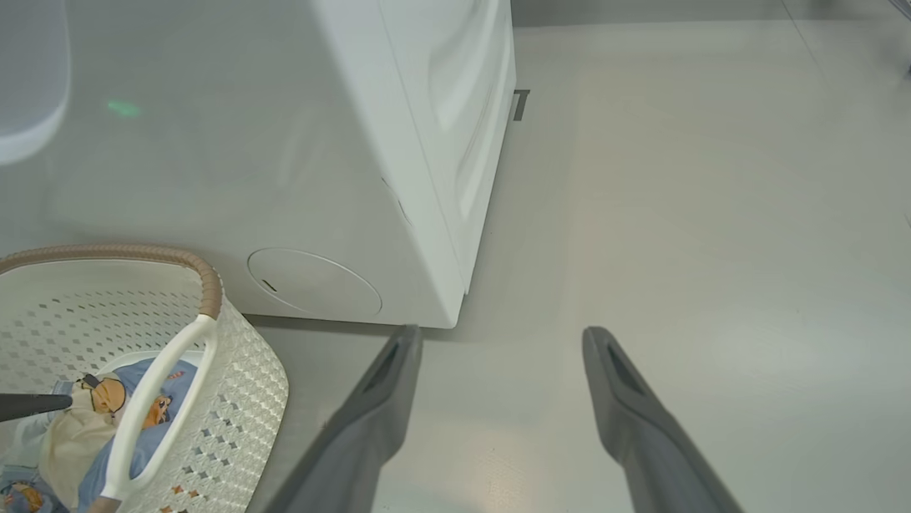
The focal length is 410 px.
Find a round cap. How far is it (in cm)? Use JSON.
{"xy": [314, 283], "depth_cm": 32.6}
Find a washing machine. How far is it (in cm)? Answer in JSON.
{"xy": [386, 166], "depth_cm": 22.0}
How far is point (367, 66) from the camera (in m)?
0.192
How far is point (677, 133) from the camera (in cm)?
51.8
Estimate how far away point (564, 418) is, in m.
0.332
